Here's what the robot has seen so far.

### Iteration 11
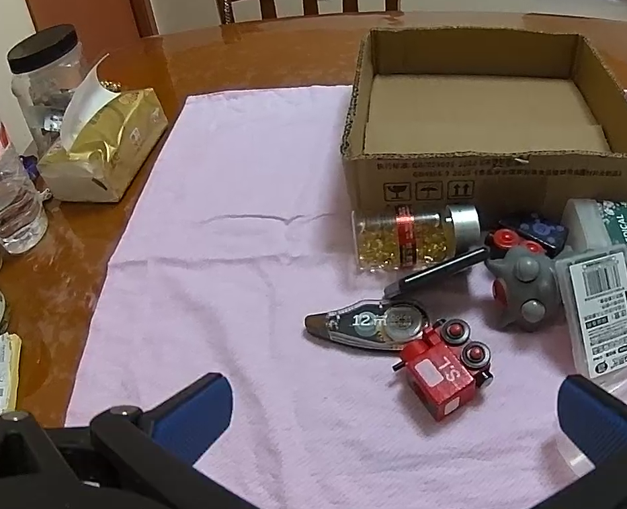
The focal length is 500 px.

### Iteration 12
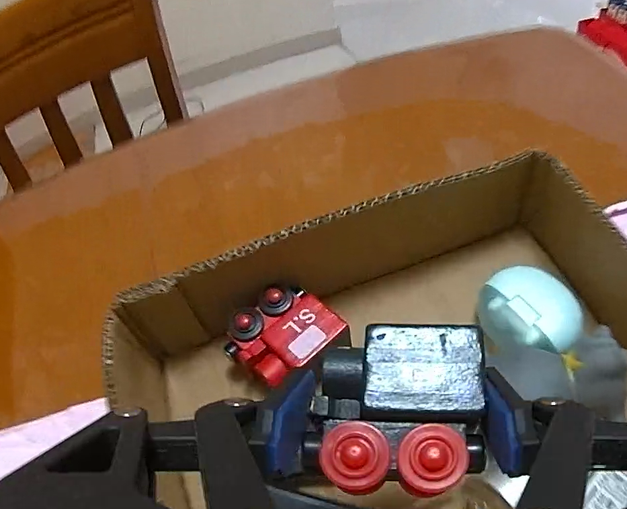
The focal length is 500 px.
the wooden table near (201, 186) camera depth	15.3 inches
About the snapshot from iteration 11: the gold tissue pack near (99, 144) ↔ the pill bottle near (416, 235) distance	12.8 inches
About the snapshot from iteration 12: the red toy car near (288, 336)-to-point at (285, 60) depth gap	67.2 inches
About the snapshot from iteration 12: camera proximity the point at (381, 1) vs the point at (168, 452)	the point at (168, 452)
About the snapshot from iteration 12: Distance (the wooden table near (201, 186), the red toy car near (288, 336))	7.5 inches
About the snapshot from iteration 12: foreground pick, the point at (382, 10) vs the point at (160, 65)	the point at (160, 65)
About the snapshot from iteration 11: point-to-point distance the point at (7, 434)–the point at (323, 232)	13.6 inches
